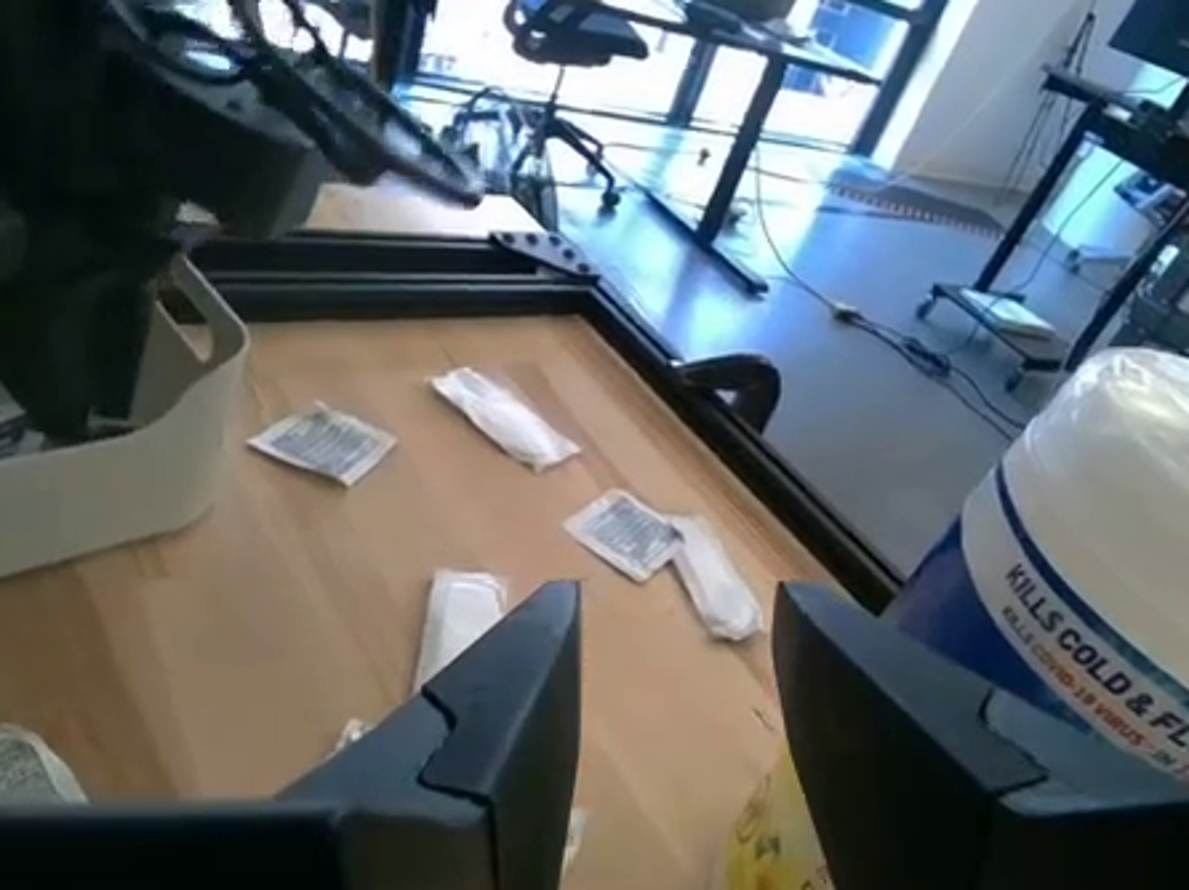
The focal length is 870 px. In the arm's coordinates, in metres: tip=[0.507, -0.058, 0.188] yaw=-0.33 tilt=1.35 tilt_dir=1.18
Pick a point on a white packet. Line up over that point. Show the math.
White packet: pixel (726, 600)
Where the gripper would land: below the picture
Offset right in the picture ≈ 0.100 m
Offset up in the picture ≈ 0.230 m
Picture right, in the arm's axes = (cos(yaw), sin(yaw)) = (cos(-0.33), sin(-0.33)) = (0.946, -0.324)
Picture up, in the arm's axes = (-sin(yaw), cos(yaw)) = (0.324, 0.946)
Move = offset right × picture right + offset up × picture up = 0.100 × (0.946, -0.324) + 0.230 × (0.324, 0.946) = (0.169, 0.185) m
New position = tip + move = (0.507, -0.058) + (0.169, 0.185) = (0.676, 0.127) m
Length of the move = √(0.169² + 0.185²) = 0.251 m
Lined up before moving (within 0.02 m)? 0.251 ≥ 0.02, so no
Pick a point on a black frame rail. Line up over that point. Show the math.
Black frame rail: pixel (305, 278)
Where the gripper would land: below the picture
Offset right in the picture ≈ -0.150 m
Offset up in the picture ≈ 0.389 m
Picture right, in the arm's axes = (cos(yaw), sin(yaw)) = (cos(-0.33), sin(-0.33)) = (0.946, -0.324)
Picture up, in the arm's axes = (-sin(yaw), cos(yaw)) = (0.324, 0.946)
Move = offset right × picture right + offset up × picture up = -0.150 × (0.946, -0.324) + 0.389 × (0.324, 0.946) = (-0.016, 0.417) m
New position = tip + move = (0.507, -0.058) + (-0.016, 0.417) = (0.491, 0.359) m
Length of the move = √((-0.016)² + 0.417²) = 0.417 m
Lined up before moving (within 0.02 m)? 0.417 ≥ 0.02, so no
